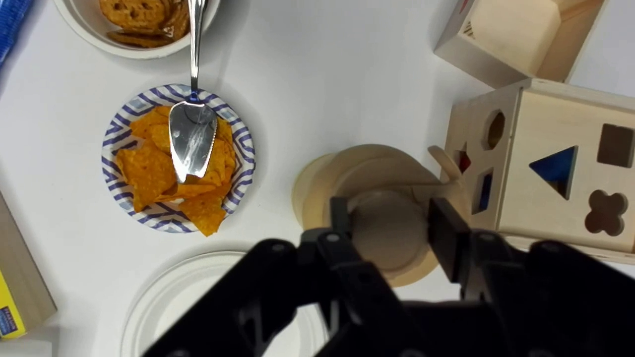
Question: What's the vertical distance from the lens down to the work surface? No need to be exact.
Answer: The camera is at 42 cm.

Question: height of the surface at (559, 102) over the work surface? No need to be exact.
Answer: Its height is 13 cm.

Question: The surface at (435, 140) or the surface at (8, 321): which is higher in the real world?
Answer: The surface at (8, 321) is higher.

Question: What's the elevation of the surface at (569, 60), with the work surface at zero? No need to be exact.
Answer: Its height is 4 cm.

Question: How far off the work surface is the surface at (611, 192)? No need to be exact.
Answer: It's 13 cm up.

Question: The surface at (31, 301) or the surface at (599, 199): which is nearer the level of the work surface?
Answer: It's the surface at (31, 301).

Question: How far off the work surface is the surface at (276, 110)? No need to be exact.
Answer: Its height is 0 cm.

